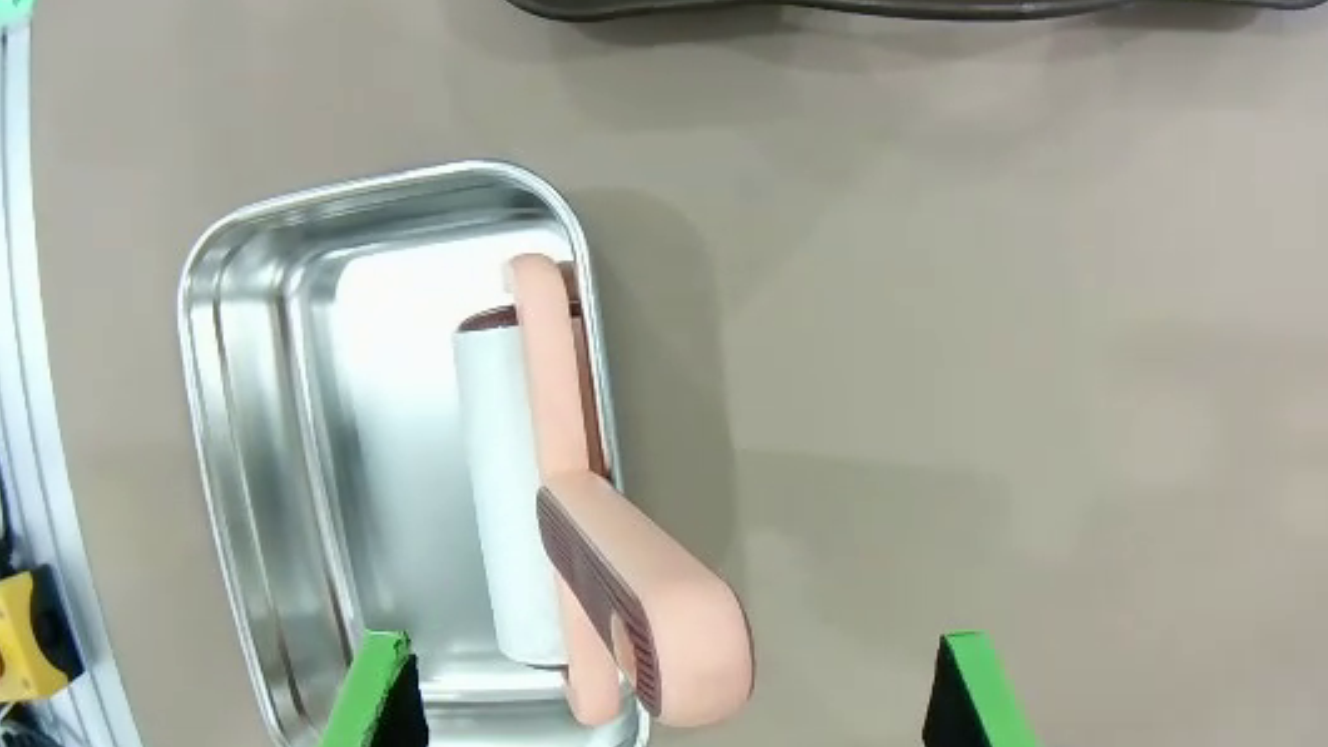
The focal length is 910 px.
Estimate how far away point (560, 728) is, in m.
0.28
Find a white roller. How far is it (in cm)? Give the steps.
Pixel: (497, 419)
Edges: (483, 330), (532, 665)
Span in pixels = sqrt((532 - 483)^2 + (665 - 330)^2) = 339 px
True span ≈ 9.8 cm
Depth = focal length * true span / span in pixels = 910 * 9.8 / 339 = 26.3 cm
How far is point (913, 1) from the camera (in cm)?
22.6
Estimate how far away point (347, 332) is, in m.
0.29
